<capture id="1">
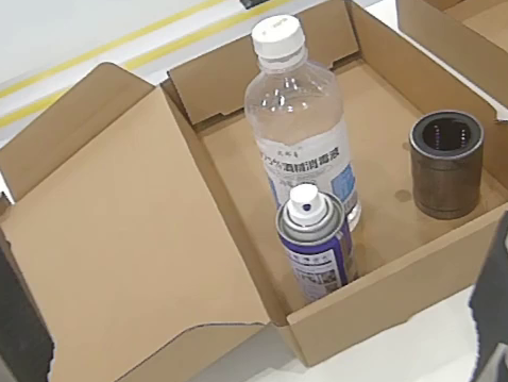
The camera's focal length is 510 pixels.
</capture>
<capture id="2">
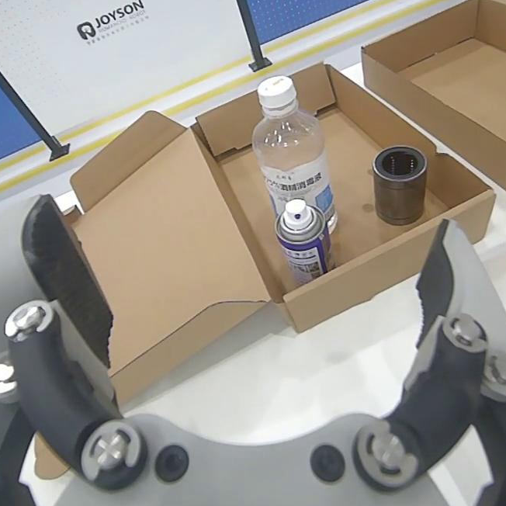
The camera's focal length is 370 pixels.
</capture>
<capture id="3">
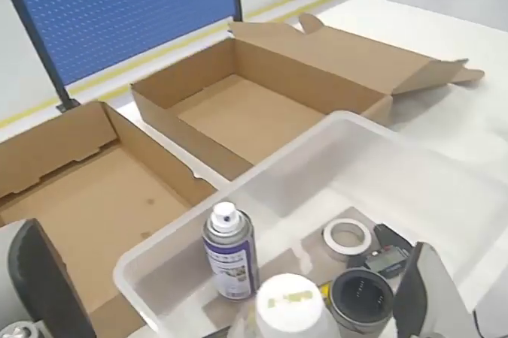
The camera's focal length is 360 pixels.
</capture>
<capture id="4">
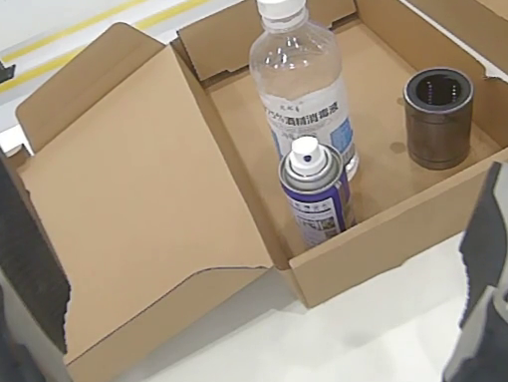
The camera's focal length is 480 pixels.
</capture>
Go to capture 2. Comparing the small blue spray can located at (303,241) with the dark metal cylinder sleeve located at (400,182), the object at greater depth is the dark metal cylinder sleeve.
